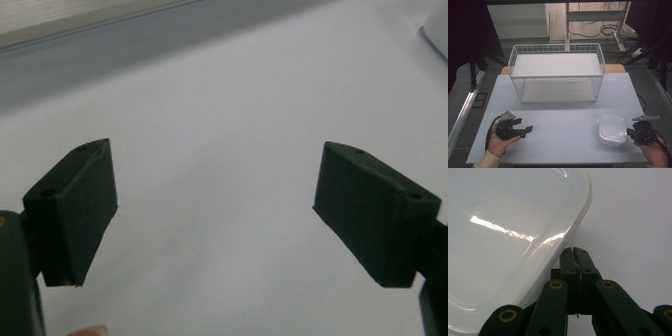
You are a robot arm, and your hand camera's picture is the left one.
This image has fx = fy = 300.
Out of pixel (x=196, y=160) and pixel (x=76, y=170), which is closer in?
[A] pixel (x=76, y=170) [B] pixel (x=196, y=160)
=> [A]
depth of pixel (x=149, y=62)
[A] 49.1 centimetres [B] 76.0 centimetres [C] 31.8 centimetres [D] 20.5 centimetres
=> [D]
How far is pixel (x=241, y=153) from where the picture was taken?
[A] 19.3 centimetres [B] 12.0 centimetres
=> [A]
I want the one farther from the camera, pixel (x=35, y=87) or pixel (x=125, y=275).
[A] pixel (x=125, y=275) [B] pixel (x=35, y=87)
=> [B]
How far is pixel (x=54, y=142) from me, looking through this camera?
[A] 15.7 centimetres [B] 10.9 centimetres
=> [A]
